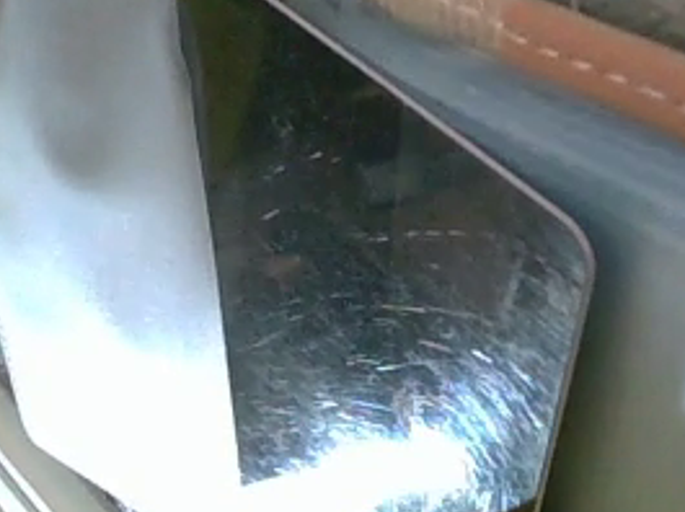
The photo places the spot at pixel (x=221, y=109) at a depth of ten centimetres.
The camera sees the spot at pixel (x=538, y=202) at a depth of eight centimetres.
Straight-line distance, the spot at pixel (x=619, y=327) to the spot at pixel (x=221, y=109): five centimetres.
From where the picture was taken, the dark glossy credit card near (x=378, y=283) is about ten centimetres away.
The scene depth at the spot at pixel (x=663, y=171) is seven centimetres.
